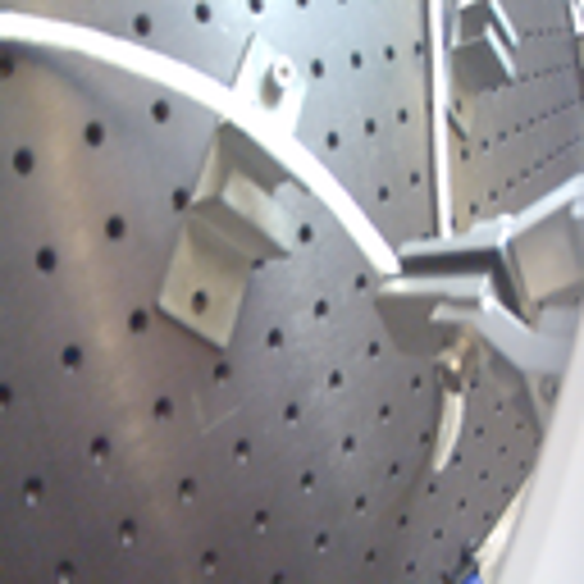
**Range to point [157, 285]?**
It's roughly 15.5 centimetres from the lens.

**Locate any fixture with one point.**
[234, 207]

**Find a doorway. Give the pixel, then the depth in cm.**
I can't see the doorway here.

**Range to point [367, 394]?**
Estimated at 21.3 centimetres.

